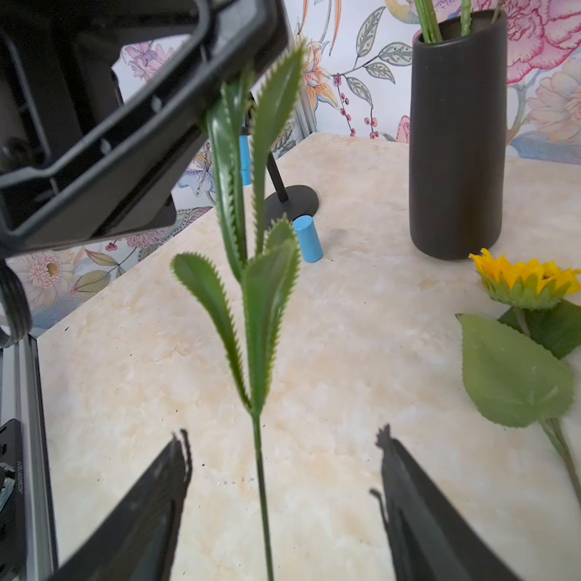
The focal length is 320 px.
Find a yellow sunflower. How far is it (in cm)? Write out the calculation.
Pixel: (533, 285)
Edges: (520, 307), (529, 262)
Size in the image = √((529 - 520)² + (307 - 262)²) = 46 px
Physical size ≈ 3.6 cm
Depth = focal length · physical size / size in the image = 320 · 3.6 / 46 = 25.0 cm
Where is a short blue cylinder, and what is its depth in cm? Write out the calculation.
Pixel: (304, 226)
Edges: (301, 216), (315, 261)
Size in the image = √((315 - 301)² + (261 - 216)²) = 47 px
Physical size ≈ 6.2 cm
Depth = focal length · physical size / size in the image = 320 · 6.2 / 47 = 42.2 cm
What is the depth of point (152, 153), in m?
0.08
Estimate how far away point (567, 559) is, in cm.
19.9
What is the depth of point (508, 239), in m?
0.38
